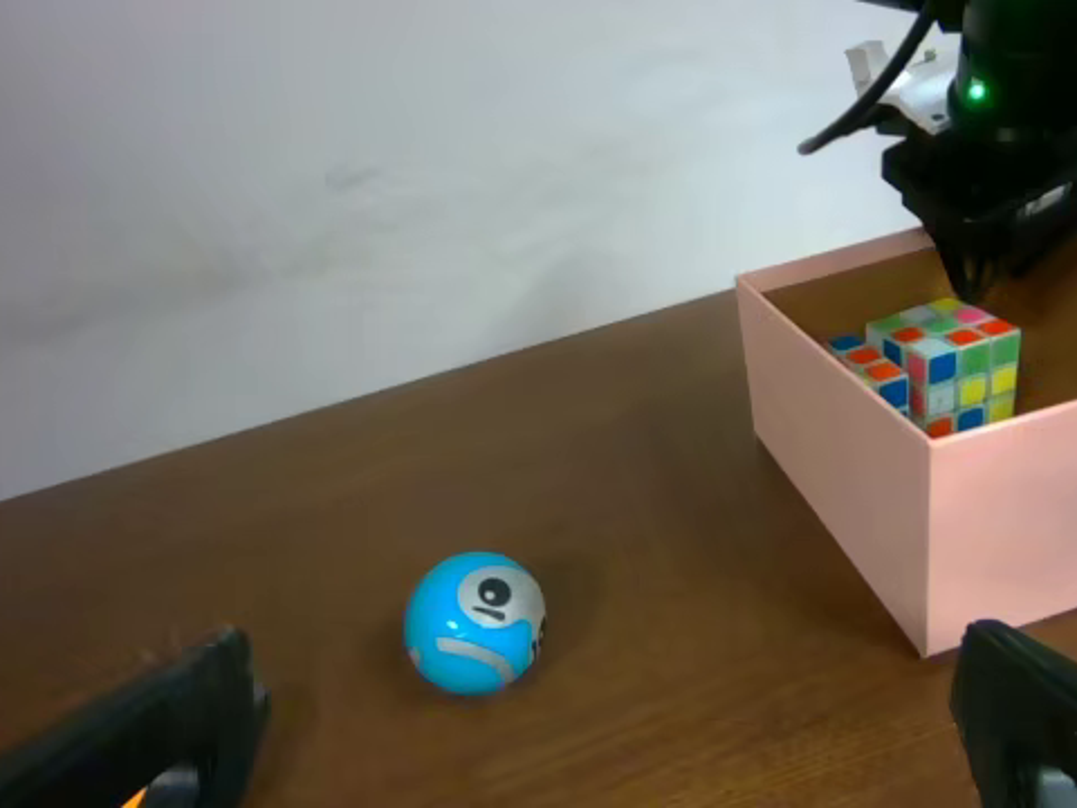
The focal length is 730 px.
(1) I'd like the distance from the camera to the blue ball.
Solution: approximately 285 mm
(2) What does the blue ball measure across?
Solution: approximately 56 mm
